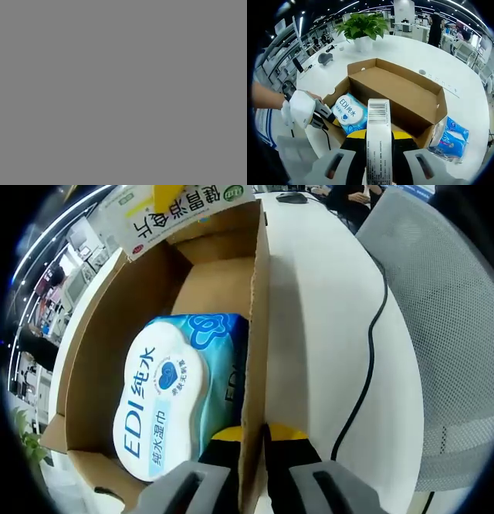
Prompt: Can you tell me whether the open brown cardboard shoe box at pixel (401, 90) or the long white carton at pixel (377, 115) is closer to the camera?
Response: long white carton

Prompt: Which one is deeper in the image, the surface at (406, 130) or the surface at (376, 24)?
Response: surface at (376, 24)

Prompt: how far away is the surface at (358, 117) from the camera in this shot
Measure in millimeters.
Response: 199

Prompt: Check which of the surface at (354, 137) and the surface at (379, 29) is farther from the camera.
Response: surface at (379, 29)

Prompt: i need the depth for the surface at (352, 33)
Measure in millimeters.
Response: 350

